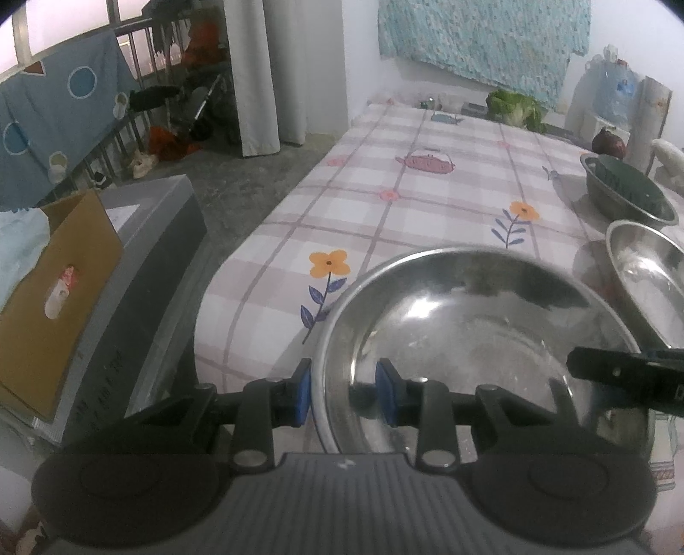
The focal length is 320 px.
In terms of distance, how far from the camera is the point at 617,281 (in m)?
0.187

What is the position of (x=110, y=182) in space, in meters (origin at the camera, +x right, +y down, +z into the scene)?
(-1.437, -0.659, 1.494)

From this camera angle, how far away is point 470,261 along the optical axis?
189 millimetres

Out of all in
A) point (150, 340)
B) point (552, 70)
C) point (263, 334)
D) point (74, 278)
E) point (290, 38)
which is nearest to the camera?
point (263, 334)

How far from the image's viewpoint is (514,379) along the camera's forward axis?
16.3 centimetres

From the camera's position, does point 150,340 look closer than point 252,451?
No

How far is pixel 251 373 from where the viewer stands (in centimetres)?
19.5

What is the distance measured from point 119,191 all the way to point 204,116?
151.2cm

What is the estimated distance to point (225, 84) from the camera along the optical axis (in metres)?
1.399

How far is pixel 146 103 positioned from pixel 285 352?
6.269 ft

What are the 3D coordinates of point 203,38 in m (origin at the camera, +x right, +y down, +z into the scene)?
(-0.855, -1.532, 1.340)

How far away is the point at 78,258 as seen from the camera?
306 mm

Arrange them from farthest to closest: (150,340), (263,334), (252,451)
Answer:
(150,340), (263,334), (252,451)

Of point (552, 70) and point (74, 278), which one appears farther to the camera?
point (552, 70)

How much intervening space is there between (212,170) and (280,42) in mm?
764

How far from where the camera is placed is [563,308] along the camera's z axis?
0.559ft

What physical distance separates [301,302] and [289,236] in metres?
0.078

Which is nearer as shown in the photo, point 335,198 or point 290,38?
point 335,198

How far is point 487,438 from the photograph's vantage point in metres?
0.069

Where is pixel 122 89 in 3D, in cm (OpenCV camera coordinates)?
(-148.3, -134.1, 142.4)

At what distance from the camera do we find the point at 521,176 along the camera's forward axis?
1.173 ft

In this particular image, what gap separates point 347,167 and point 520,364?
297mm

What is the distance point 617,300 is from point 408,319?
0.656ft
